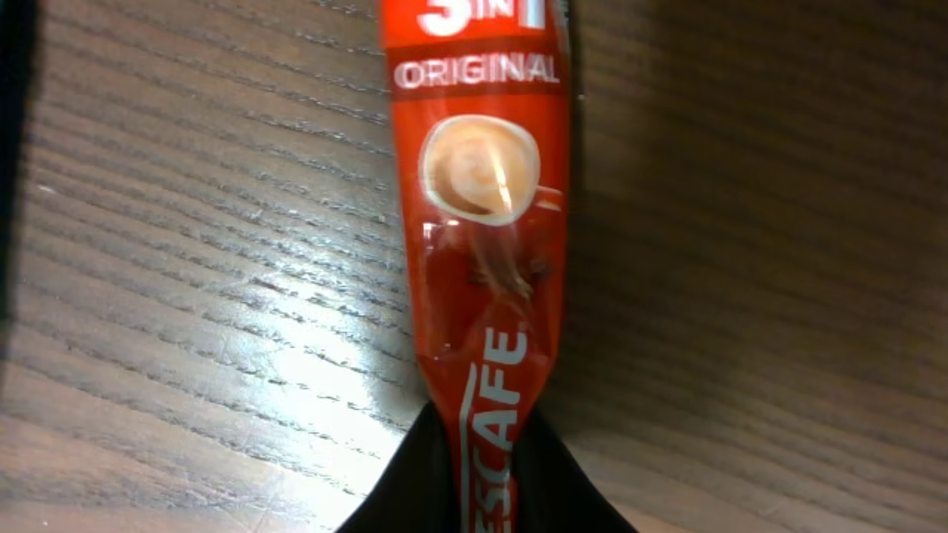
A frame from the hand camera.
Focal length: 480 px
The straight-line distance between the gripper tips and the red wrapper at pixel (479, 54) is 7.0 cm.
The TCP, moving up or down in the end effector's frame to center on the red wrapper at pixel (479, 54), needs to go 7.0 cm up.
